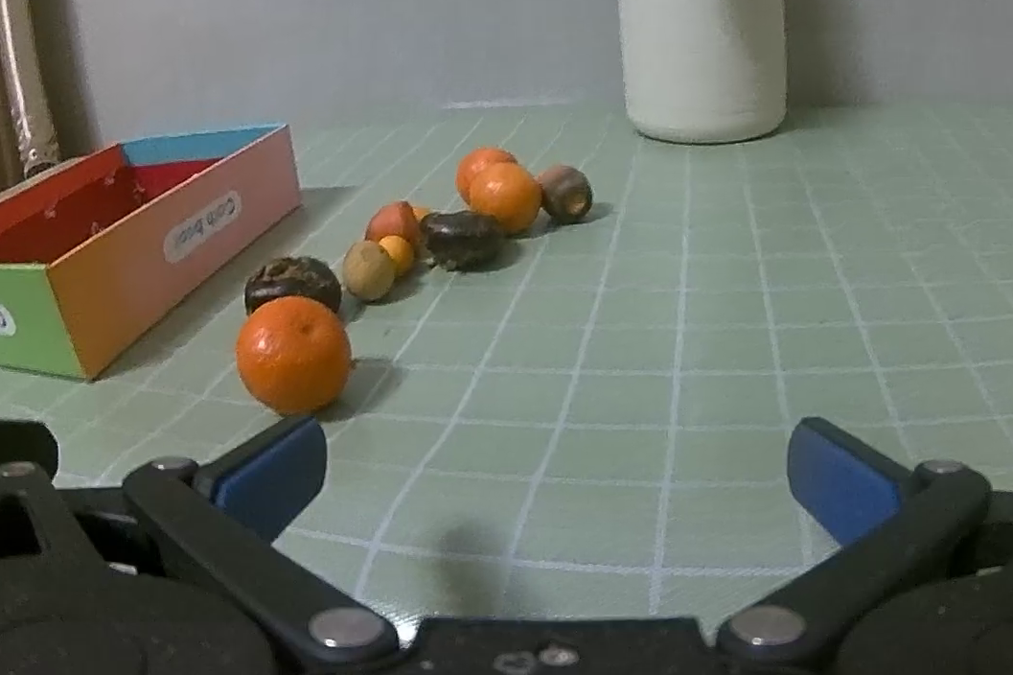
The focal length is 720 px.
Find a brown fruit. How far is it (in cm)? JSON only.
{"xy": [568, 193], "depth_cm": 38.3}
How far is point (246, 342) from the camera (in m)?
0.23
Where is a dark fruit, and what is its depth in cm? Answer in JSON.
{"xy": [291, 274], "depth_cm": 29.9}
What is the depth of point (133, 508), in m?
0.08
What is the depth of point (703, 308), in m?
0.29
